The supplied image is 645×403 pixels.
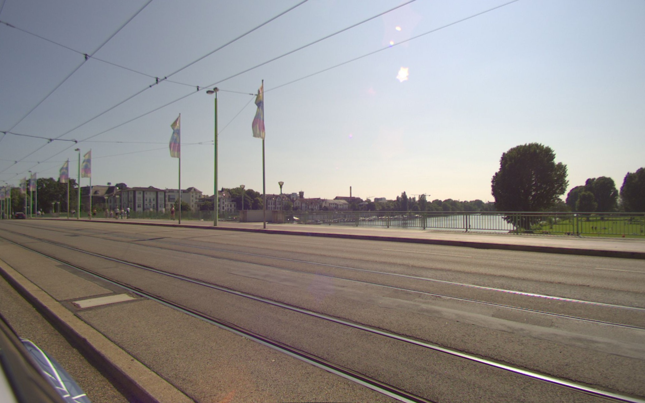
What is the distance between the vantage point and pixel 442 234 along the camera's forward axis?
1664 cm

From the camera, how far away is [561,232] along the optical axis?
15.7 metres

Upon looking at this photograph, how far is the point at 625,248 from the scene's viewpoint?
11.0 metres

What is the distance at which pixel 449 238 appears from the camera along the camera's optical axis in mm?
15002

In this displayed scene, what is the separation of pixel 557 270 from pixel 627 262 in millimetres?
3188

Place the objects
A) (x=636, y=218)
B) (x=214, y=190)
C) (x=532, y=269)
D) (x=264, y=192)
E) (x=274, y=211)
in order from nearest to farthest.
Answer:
1. (x=532, y=269)
2. (x=636, y=218)
3. (x=264, y=192)
4. (x=214, y=190)
5. (x=274, y=211)

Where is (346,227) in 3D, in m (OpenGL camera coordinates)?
(2.07, -1.86, -23.96)

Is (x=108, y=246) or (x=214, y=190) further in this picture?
(x=214, y=190)

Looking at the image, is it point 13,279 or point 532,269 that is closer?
point 13,279

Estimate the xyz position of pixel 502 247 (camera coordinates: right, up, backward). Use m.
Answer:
(6.95, -1.70, -12.59)

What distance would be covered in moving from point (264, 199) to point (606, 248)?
1757cm

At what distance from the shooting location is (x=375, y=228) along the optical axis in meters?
22.4

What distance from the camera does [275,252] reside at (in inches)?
415

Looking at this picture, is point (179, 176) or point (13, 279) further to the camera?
point (179, 176)

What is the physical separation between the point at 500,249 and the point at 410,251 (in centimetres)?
358

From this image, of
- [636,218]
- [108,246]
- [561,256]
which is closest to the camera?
[561,256]

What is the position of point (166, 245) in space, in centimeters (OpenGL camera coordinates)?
(-584, -171, -1301)

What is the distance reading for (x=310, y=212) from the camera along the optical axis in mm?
26187

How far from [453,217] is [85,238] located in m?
19.3

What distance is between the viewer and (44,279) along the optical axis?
6.70 metres

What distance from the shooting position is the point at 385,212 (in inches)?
857

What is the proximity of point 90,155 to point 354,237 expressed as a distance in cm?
4718

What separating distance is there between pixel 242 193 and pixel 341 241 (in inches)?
712
